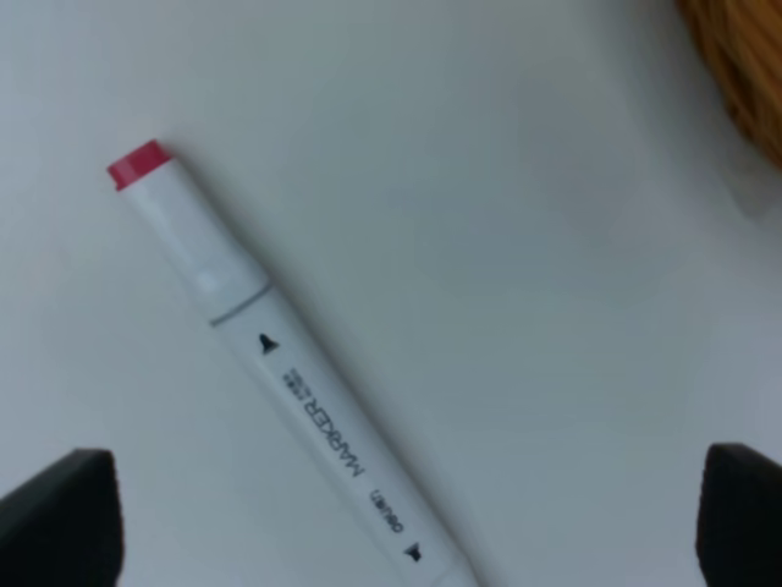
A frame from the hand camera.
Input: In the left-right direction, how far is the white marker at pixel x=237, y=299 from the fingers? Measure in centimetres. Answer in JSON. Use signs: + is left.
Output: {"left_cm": 3.6}
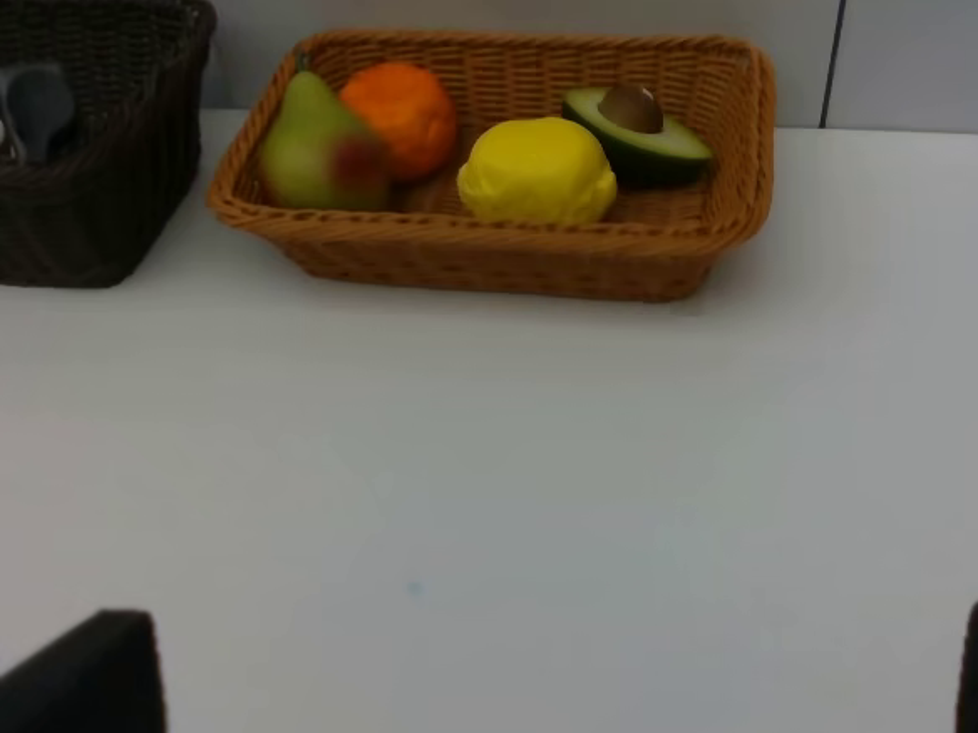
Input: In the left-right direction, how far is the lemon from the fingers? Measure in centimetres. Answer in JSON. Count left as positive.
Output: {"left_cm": 0.3}
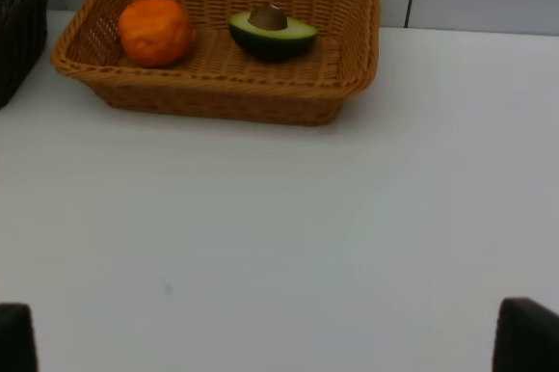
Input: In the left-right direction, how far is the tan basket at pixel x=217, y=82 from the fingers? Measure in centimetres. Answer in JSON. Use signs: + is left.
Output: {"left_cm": 3.1}
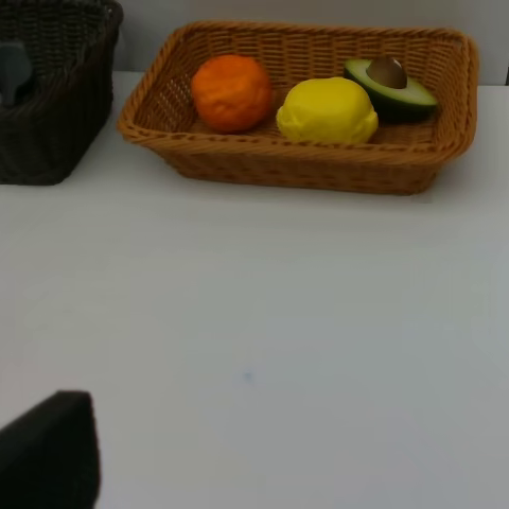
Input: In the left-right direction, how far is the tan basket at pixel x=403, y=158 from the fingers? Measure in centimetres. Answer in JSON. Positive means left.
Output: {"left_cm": -5.1}
